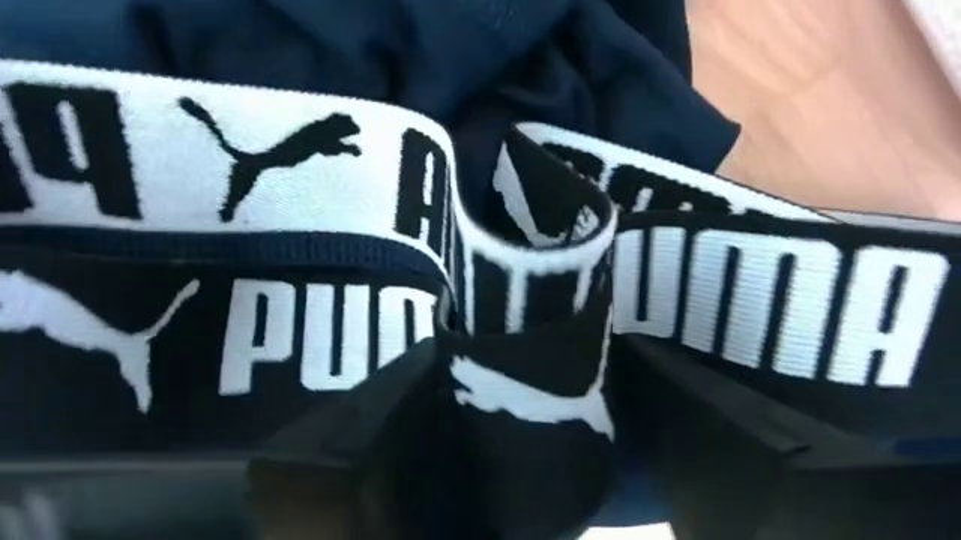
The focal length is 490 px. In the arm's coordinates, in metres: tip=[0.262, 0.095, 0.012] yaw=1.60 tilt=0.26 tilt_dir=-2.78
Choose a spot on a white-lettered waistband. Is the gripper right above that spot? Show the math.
White-lettered waistband: pixel (532, 285)
Spot straight below the gripper: (529, 355)
Offset right in the image ≈ 0.000 m
Offset up in the image ≈ 0.020 m
Image right, in the arm's axes = (cos(yaw), sin(yaw)) = (cos(1.60), sin(1.60)) = (-0.029, 1.000)
Image up, in the arm's axes = (-sin(yaw), cos(yaw)) = (-1.000, -0.029)
Move = offset right * image right + offset up * image up = 0.000 * (-0.029, 1.000) + 0.020 * (-1.000, -0.029) = (-0.020, -0.001) m
New position = tip + move = (0.262, 0.095) + (-0.020, -0.001) = (0.242, 0.094) m
Distance to move = sqrt((-0.020)^2 + (-0.001)^2) = 0.02002 m
Lined up (within 0.02 m)? 0.02002 >= 0.02, so no
